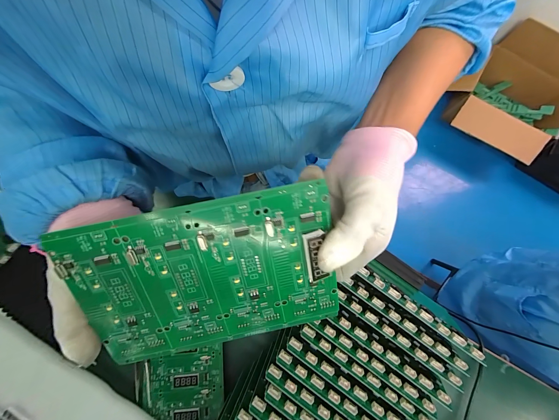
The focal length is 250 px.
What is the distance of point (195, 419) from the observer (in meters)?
0.36

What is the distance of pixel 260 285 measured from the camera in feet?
0.60

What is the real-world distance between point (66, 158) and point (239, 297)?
16.7cm

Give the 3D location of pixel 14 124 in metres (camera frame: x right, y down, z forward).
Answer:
(-0.196, -0.063, 0.184)

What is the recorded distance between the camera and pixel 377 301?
11.98 inches

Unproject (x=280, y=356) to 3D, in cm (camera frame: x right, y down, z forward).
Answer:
(0.1, 17.2, 29.1)

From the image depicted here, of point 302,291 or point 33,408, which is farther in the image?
point 33,408

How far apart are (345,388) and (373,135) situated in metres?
0.28

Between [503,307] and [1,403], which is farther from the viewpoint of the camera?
[503,307]

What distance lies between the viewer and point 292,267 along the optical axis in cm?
18.2

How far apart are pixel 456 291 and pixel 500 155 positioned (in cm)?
90.9

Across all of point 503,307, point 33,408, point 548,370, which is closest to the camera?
point 33,408

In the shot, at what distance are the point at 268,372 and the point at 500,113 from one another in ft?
4.93

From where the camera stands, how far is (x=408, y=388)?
0.29 meters

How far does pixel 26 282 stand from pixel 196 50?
48.3 centimetres

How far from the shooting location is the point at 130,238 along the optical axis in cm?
15.7

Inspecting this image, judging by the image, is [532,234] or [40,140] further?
[532,234]

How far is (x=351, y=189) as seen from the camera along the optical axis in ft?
0.55

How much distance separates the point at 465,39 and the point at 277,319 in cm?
29.1

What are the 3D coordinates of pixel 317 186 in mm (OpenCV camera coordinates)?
(25, -15, 162)

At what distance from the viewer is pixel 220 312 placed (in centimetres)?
18.9

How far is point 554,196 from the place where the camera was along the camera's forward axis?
1.30 meters

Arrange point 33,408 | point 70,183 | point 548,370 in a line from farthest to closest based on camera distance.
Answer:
1. point 548,370
2. point 33,408
3. point 70,183
